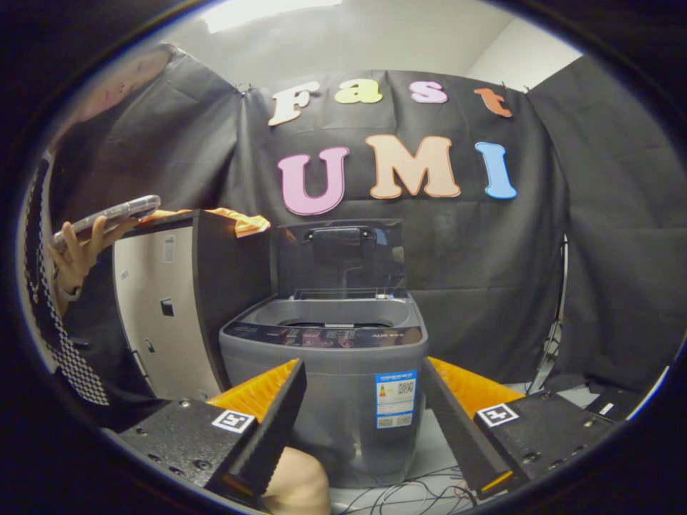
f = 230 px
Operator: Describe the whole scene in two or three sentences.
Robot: A grey top-loading washing machine stands in front of black cloth-like backdrops, with colourful letters spelling "Fast UMI" above it. Two gripper jaws with orange parts and black-and-white markers reach in from the bottom. On the left there is a cabinet with an orange cloth on top, and a person holding a phone-like device.
Operator: In this photo, does the tall cabinet near column 188, row 300 lie less than 190 millimetres from the point the shot was taken from?
Robot: Nope.
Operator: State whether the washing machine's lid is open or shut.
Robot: Open
Operator: Say which is nearer to the lens: point column 411, row 164 or point column 313, row 426.
Robot: point column 313, row 426
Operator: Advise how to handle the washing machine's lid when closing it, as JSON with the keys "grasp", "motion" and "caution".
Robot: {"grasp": "push or hold the lid near its free edge", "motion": "swing it forward and down on its hinge", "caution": "lower it gently and keep hands and jaws clear of the opening"}
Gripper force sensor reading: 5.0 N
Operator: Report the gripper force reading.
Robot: 5.0 N
Operator: What's the distance from my viewpoint to the grey top-loading washing machine near column 331, row 372 in millimeters? Number only.
Robot: 371
